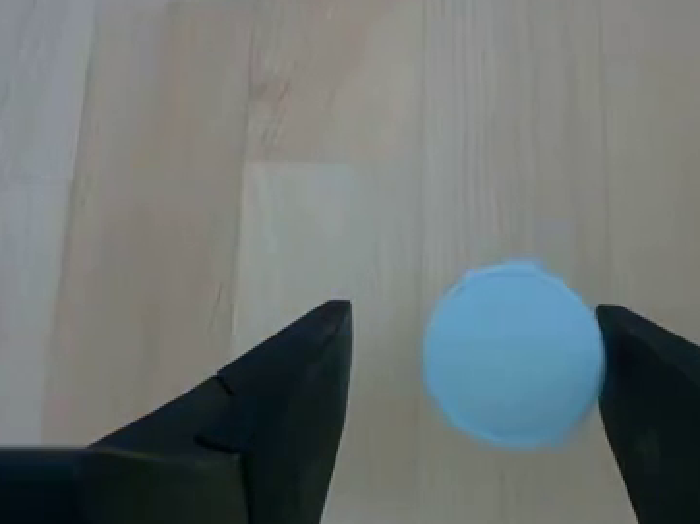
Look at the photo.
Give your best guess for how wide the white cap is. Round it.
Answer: 0.03 metres
